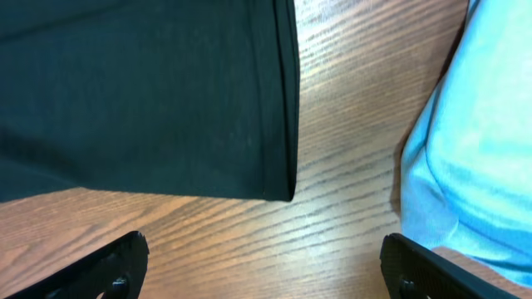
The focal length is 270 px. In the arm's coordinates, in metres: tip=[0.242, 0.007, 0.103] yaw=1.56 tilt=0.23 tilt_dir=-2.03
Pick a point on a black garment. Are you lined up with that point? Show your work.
Black garment: pixel (150, 84)
Going straight down, the gripper lands at: (295, 147)
Offset right in the picture ≈ -0.115 m
Offset up in the picture ≈ 0.042 m
Picture right, in the arm's axes = (cos(yaw), sin(yaw)) = (cos(1.56), sin(1.56)) = (0.011, 1.000)
Picture up, in the arm's axes = (-sin(yaw), cos(yaw)) = (-1.000, 0.011)
Move = offset right · picture right + offset up · picture up = -0.115 · (0.011, 1.000) + 0.042 · (-1.000, 0.011) = (-0.043, -0.115) m
Goal = tip + move = (0.242, 0.007) + (-0.043, -0.115) = (0.199, -0.108) m
Length of the move = √((-0.043)² + (-0.115)²) = 0.123 m
Lined up (within 0.02 m)? 0.123 ≥ 0.02, so no
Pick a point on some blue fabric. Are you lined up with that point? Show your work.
Blue fabric: pixel (466, 169)
Going straight down, the gripper lands at: (295, 147)
Offset right in the picture ≈ 0.111 m
Offset up in the picture ≈ -0.004 m
Picture right, in the arm's axes = (cos(yaw), sin(yaw)) = (cos(1.56), sin(1.56)) = (0.011, 1.000)
Picture up, in the arm's axes = (-sin(yaw), cos(yaw)) = (-1.000, 0.011)
Move = offset right · picture right + offset up · picture up = 0.111 · (0.011, 1.000) + (-0.004) · (-1.000, 0.011) = (0.005, 0.111) m
Goal = tip + move = (0.242, 0.007) + (0.005, 0.111) = (0.247, 0.118) m
Length of the move = √(0.005² + 0.111²) = 0.111 m
Lined up (within 0.02 m)? 0.111 ≥ 0.02, so no
